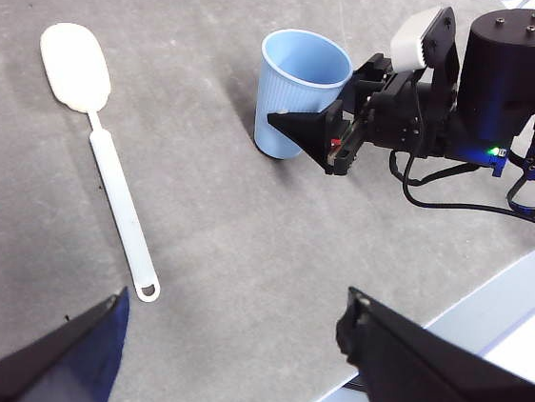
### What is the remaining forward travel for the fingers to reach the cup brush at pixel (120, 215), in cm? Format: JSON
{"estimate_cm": 23.4}

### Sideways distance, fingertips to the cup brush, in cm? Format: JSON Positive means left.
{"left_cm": 10.1}

